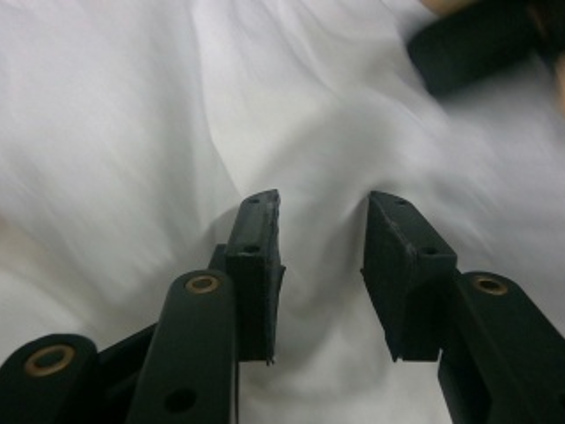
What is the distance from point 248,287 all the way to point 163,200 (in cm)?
6.5

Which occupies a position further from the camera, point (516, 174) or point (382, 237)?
point (516, 174)

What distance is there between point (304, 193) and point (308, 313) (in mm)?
50

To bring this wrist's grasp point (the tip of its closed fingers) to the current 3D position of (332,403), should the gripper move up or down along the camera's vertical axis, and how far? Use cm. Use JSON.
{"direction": "down", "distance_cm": 5.2}

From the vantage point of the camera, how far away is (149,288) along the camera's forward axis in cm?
11.6

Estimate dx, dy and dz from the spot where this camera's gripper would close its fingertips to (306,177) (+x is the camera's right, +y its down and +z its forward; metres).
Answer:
(-0.002, -0.021, 0.049)

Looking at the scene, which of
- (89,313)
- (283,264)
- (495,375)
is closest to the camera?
(495,375)

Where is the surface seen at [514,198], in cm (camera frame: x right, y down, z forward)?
(11.1, -0.6, 18.0)

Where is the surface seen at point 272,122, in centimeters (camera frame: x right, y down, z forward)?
(-0.4, -3.9, 16.8)

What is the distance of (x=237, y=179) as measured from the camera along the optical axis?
0.513 feet

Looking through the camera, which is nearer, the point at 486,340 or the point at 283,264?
the point at 486,340

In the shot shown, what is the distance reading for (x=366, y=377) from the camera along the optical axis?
12.3 cm

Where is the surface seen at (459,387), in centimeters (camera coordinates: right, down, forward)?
(3.3, 3.3, 7.1)

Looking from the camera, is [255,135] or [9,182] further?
[255,135]

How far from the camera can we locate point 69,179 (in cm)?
12.0

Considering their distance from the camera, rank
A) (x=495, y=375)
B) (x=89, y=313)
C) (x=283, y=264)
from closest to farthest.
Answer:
1. (x=495, y=375)
2. (x=89, y=313)
3. (x=283, y=264)

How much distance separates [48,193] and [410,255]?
0.105m

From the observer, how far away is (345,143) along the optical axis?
16.7 cm

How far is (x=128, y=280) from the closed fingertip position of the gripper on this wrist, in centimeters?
5.9

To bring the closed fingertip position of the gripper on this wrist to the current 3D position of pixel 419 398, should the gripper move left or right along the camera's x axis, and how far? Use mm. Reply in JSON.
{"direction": "right", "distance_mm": 32}

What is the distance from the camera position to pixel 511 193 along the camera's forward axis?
181 millimetres

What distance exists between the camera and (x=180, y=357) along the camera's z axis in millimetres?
56

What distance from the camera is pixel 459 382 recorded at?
72 millimetres

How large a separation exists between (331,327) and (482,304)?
6.9 cm

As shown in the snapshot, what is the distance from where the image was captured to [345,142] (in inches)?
6.61

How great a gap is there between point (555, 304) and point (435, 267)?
13.3 centimetres

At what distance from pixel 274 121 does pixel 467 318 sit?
12.2 centimetres
